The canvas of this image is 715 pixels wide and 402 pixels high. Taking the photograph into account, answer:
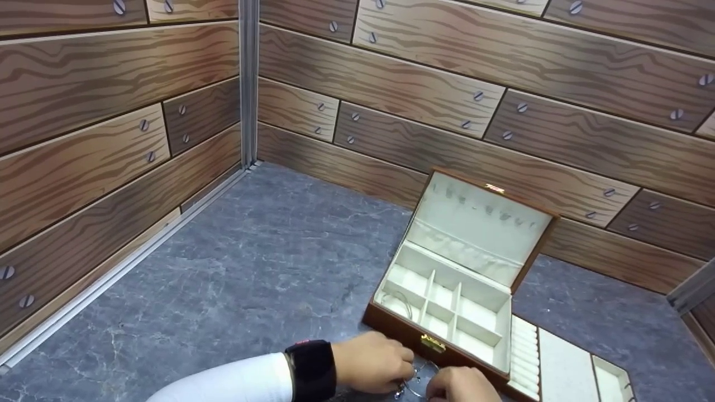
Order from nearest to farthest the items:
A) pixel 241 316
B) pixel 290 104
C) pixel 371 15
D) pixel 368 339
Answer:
pixel 368 339, pixel 241 316, pixel 371 15, pixel 290 104

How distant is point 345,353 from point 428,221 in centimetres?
32.3

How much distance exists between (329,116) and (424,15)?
31.2 centimetres

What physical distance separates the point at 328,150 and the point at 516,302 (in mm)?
574

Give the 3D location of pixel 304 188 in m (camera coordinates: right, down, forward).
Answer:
(-0.112, -0.017, 0.823)

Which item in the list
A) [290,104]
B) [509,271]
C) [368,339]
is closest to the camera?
[368,339]

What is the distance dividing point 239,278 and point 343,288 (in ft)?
0.638

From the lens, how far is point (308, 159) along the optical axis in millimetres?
878

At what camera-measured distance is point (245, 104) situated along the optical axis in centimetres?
81.8

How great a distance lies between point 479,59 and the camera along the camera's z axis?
62.9 centimetres

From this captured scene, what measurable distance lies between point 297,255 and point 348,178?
1.018ft

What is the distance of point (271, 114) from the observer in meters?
0.842

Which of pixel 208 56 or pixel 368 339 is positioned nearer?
pixel 368 339

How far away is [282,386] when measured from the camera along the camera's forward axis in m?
0.341

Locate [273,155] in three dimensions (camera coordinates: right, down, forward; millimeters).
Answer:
(-219, -119, 919)

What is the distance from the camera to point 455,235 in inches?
23.83

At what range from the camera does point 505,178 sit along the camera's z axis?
29.20 inches

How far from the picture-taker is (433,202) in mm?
608

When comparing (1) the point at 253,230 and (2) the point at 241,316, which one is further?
(1) the point at 253,230

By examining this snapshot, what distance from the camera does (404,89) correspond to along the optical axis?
70.6 cm

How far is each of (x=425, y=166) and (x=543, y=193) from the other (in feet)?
0.937

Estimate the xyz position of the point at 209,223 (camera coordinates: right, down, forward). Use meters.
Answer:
(-0.299, 0.063, 0.663)

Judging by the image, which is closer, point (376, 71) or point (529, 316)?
point (529, 316)
